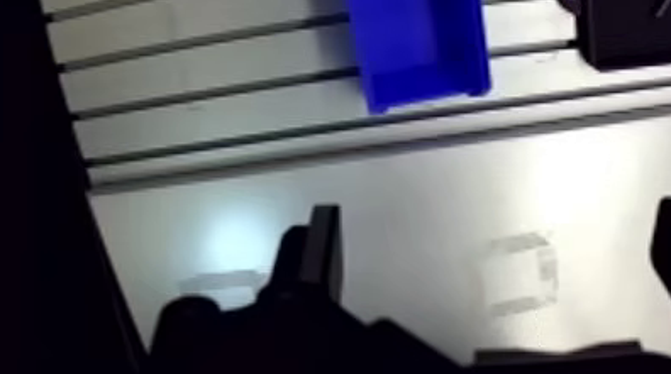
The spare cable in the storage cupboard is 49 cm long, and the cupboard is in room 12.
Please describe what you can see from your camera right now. I'm looking at a pale work surface with dark parallel slots across its far part and a smoother area nearer to me, marked with patches of grey. A blue open container sits on the slotted part, and part of a black object shows at the top right. Dark gripper parts are silhouetted along the bottom and right edges, and bright patches of light reflect off the surface.
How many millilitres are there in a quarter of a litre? There are 250 millilitres in a quarter of a litre.
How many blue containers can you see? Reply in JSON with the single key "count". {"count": 1}
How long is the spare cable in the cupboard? The spare cable is 49 cm long.
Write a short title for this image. Gripper over a slotted work surface
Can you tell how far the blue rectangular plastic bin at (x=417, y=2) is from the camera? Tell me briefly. Close to 54.7 cm.
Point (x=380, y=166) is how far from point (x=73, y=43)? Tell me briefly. The distance is about 31.5 cm.
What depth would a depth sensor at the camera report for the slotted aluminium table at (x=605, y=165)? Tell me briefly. I'd say 60.3 cm.
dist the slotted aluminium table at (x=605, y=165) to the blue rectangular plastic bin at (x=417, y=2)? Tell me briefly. Straight line: 24.7 cm.
